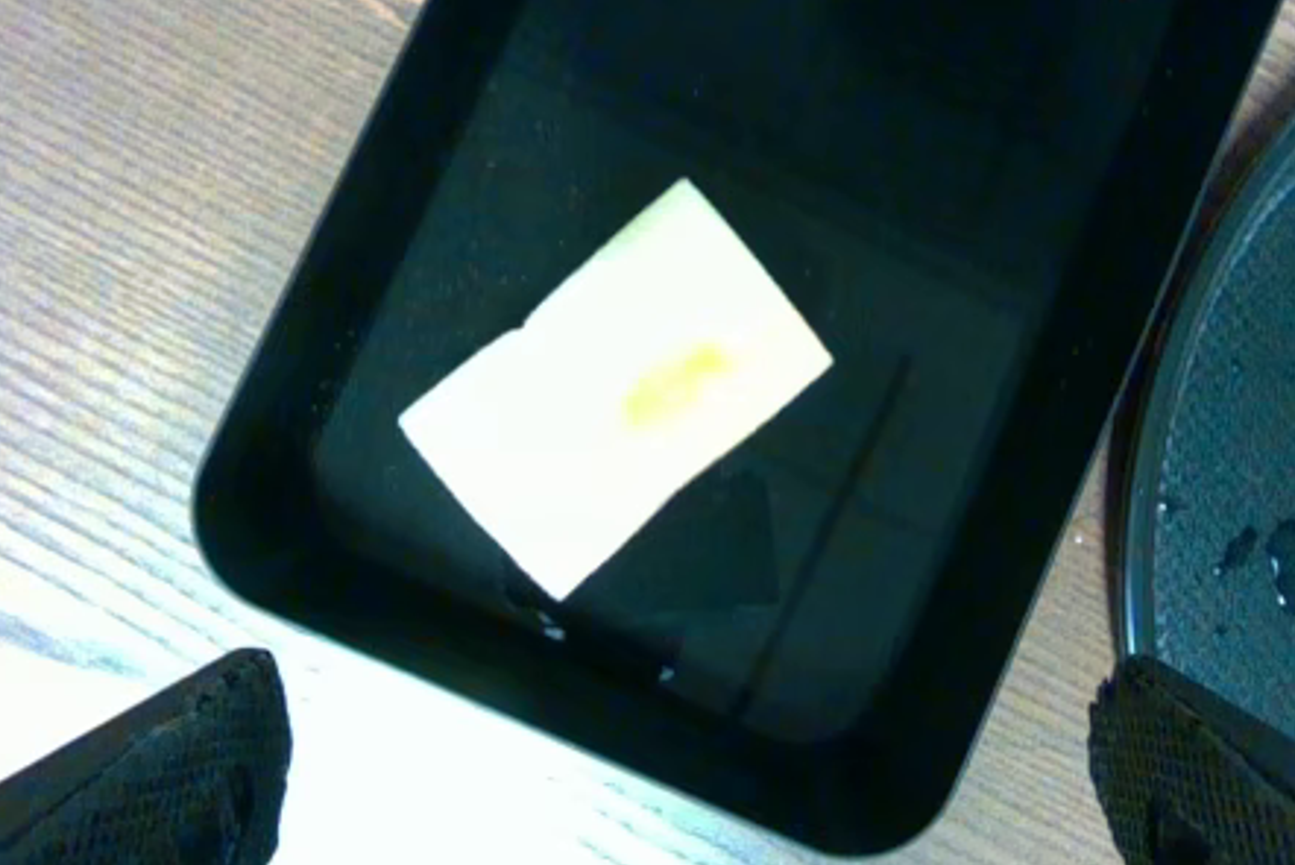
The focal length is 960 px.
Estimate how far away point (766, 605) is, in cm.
25.8
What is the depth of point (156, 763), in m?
0.074
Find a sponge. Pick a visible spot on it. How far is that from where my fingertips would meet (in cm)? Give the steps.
Where the fingertips would meet: at (683, 705), depth ≈ 9.5 cm
Sponge: at (619, 388), depth ≈ 22.3 cm
Forward = object depth − fingertip depth = 22.3 − 9.5 = 12.8 cm
Right of the fingertips ≈ -1.6 cm
Down from the fingertips ≈ -2.9 cm
Straight-line distance = √(forward² + right² + down²) = √(12.8² + (-1.6)² + (-2.9)²) = 13.2 cm
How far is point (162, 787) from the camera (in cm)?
7.3
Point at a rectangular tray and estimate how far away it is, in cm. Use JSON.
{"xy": [1155, 77], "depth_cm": 26.9}
